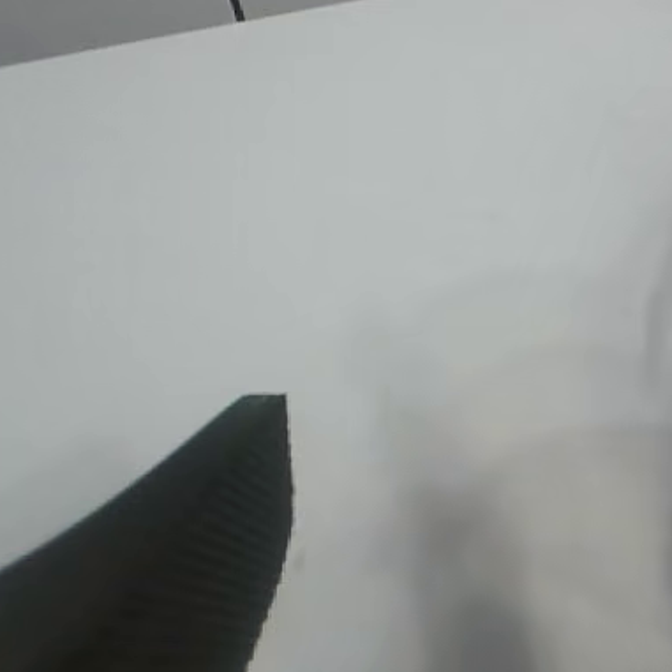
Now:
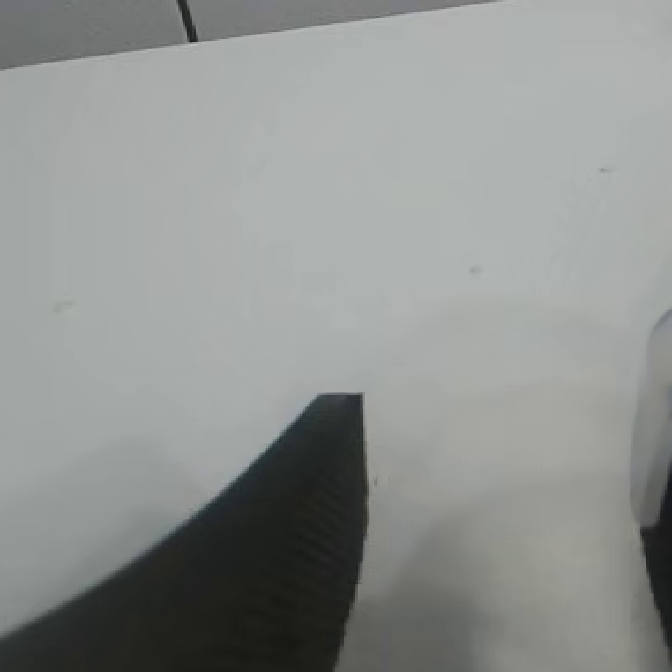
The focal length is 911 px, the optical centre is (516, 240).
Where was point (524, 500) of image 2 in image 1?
[544, 423]
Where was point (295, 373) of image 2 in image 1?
[341, 318]
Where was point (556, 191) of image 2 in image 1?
[576, 149]
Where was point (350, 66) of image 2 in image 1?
[385, 40]
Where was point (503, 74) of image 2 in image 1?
[528, 42]
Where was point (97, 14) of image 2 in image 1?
[153, 2]
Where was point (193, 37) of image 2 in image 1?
[241, 20]
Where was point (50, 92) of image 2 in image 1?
[115, 76]
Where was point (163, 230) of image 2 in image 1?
[220, 197]
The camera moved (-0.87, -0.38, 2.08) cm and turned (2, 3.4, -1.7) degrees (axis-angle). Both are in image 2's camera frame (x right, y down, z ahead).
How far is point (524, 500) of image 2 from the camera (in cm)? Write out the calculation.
Same point in image 1: (544, 423)
Lens distortion: small
Corrected for the turn = (544, 423) rotated by (-2, -3.4, 1.7) degrees = (484, 456)
Parallax in y = 456 − 500 = -44 px
Pixels from centre = 456 − 240 = 216 px
Depth = (focal length × move down − pixels from centre × move ahead) ÷ parallax = (911 × (-0.38) − 216 × 2.08) ÷ (-44) = (-346.18 − 449.28) ÷ (-44) = -795.46 ÷ (-44) = 18.1 cm
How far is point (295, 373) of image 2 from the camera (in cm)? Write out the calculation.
Same point in image 1: (341, 318)
Lens distortion: small
Corrected for the turn = (341, 318) rotated by (-2, -3.4, 1.7) degrees = (281, 345)
Parallax in y = 345 − 373 = -28 px
Pixels from centre = 345 − 240 = 105 px
Depth = (focal length × move down − pixels from centre × move ahead) ÷ parallax = (911 × (-0.38) − 105 × 2.08) ÷ (-28) = (-346.18 − 218.4) ÷ (-28) = -564.58 ÷ (-28) = 20.2 cm
